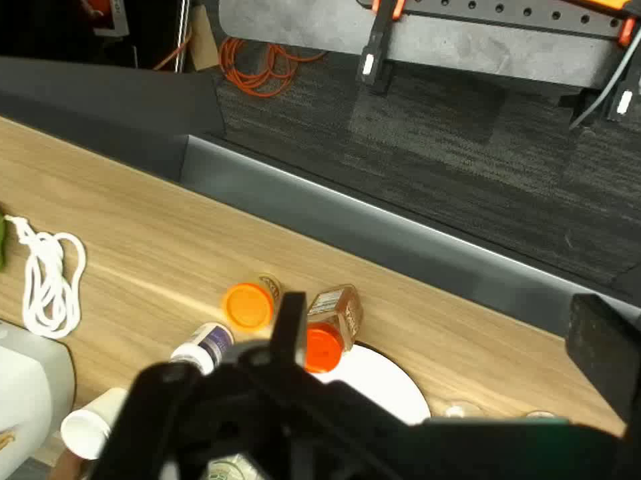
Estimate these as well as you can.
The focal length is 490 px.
Input: Range to the spot at pixel (341, 254)? Use m. Return JSON.
Output: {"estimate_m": 0.51}
Input: the spot at pixel (332, 192) or the spot at pixel (640, 72) nearer to camera
Return JSON.
Output: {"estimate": "spot at pixel (640, 72)"}
Input: Please determine whether the spot at pixel (363, 344) is closer to the camera than the spot at pixel (252, 189). Return JSON.
Output: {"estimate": true}
Input: Are the camera and the spot at pixel (404, 83) separated by more than 2.9 m? Return JSON.
Output: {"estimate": false}
Input: How far from the spot at pixel (363, 344) is the spot at pixel (252, 189)? Use m. Return JSON.
Output: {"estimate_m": 0.96}
Input: How far away from the viewer does the spot at pixel (262, 47) sit? Use m. Return JSON.
Output: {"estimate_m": 1.54}
Input: Work out how far the spot at pixel (332, 192) is from the spot at pixel (262, 47). Use m. Return JSON.
Output: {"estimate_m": 0.55}
